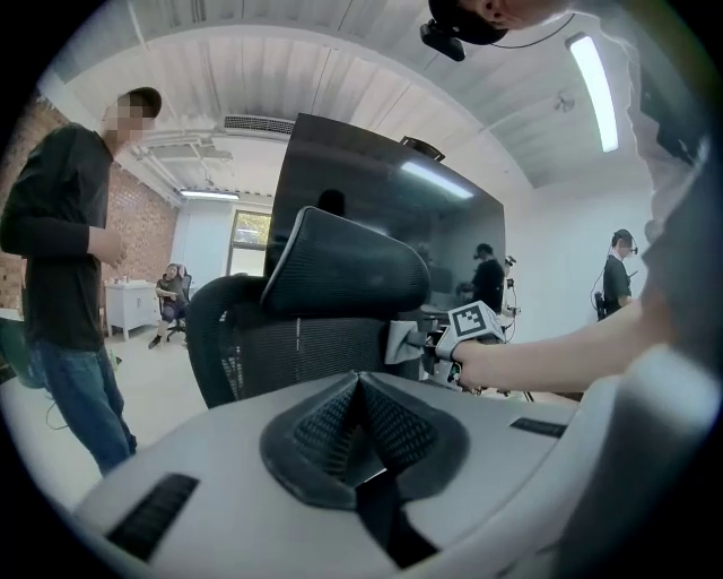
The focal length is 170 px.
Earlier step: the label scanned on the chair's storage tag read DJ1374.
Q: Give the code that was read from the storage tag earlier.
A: DJ1374
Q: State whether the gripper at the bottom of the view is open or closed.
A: The gripper's jaws are open, with their tips touching or close together at the far end but a gap between them nearer the camera.
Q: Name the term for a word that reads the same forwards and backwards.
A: A word that reads the same in both directions is called a palindrome.
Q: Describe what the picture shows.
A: A fisheye view from a gripper shows a black mesh office chair with a headrest in front of a large dark screen, with several people around a white room that has a brick wall on one side.
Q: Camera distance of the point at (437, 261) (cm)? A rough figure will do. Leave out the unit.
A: 96
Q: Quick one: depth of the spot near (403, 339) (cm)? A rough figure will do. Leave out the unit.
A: 40
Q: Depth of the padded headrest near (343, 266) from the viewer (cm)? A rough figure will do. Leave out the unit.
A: 36
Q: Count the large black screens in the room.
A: There is one large black screen.
